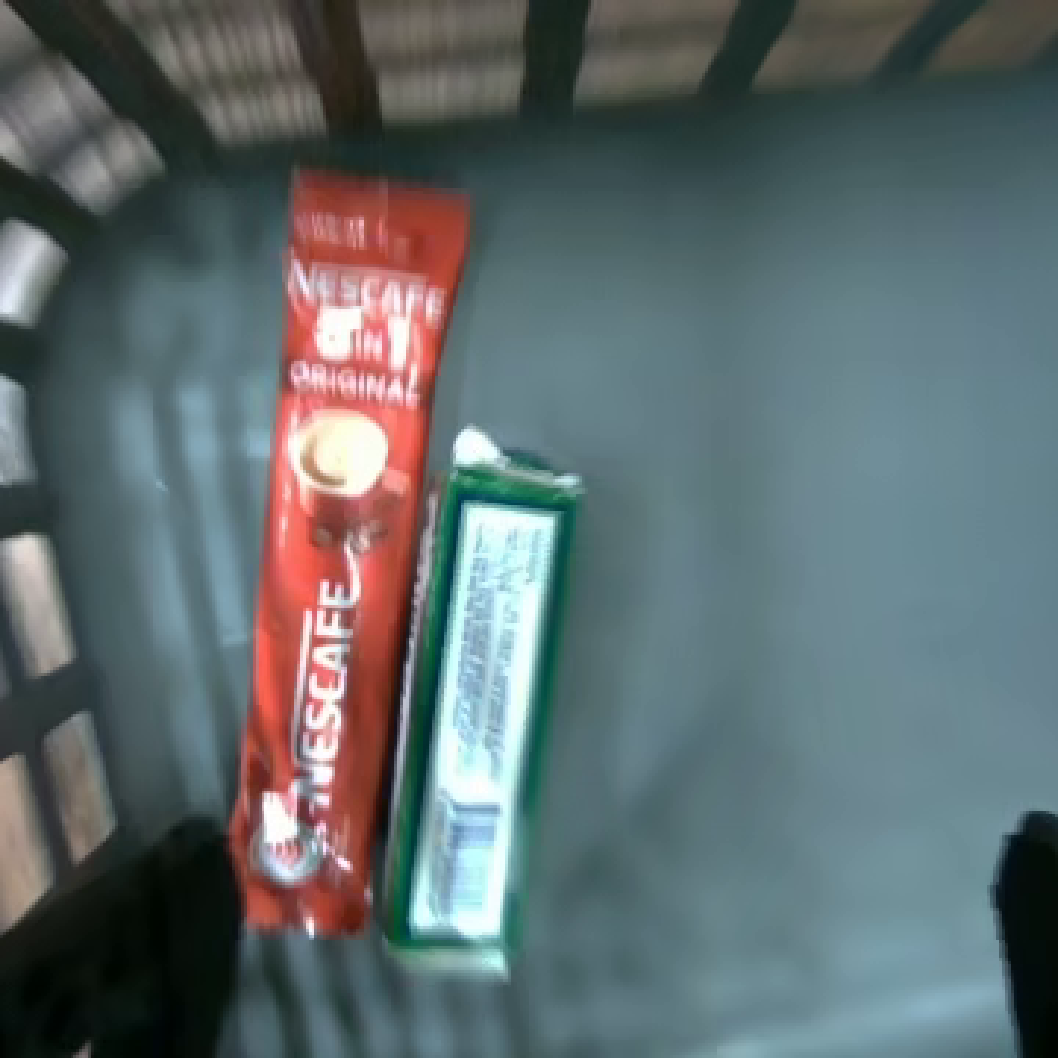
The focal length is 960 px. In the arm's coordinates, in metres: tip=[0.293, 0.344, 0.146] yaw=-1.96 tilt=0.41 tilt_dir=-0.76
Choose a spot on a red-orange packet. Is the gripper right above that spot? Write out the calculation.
Red-orange packet: at (377, 233)
Going straight down, the gripper lands at: (547, 668)
Offset right in the picture ≈ -0.034 m
Offset up in the picture ≈ 0.085 m
Picture right, in the arm's axes = (cos(yaw), sin(yaw)) = (cos(-1.96), sin(-1.96)) = (-0.379, -0.925)
Picture up, in the arm's axes = (-sin(yaw), cos(yaw)) = (0.925, -0.379)
Move = offset right × picture right + offset up × picture up = -0.034 × (-0.379, -0.925) + 0.085 × (0.925, -0.379) = (0.092, -0.001) m
Target = tip + move = (0.293, 0.344) + (0.092, -0.001) = (0.385, 0.343) m
Length of the move = √(0.092² + (-0.001)²) = 0.092 m
Lined up (within 0.02 m)? 0.092 ≥ 0.02, so no
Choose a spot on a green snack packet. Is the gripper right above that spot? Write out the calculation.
Green snack packet: at (501, 504)
Going straight down, the gripper lands at: (547, 668)
Offset right in the picture ≈ -0.008 m
Offset up in the picture ≈ 0.031 m
Picture right, in the arm's axes = (cos(yaw), sin(yaw)) = (cos(-1.96), sin(-1.96)) = (-0.379, -0.925)
Picture up, in the arm's axes = (-sin(yaw), cos(yaw)) = (0.925, -0.379)
Move = offset right × picture right + offset up × picture up = -0.008 × (-0.379, -0.925) + 0.031 × (0.925, -0.379) = (0.032, -0.004) m
Target = tip + move = (0.293, 0.344) + (0.032, -0.004) = (0.325, 0.340) m
Length of the move = √(0.032² + (-0.004)²) = 0.032 m
Lined up (within 0.02 m)? 0.032 ≥ 0.02, so no
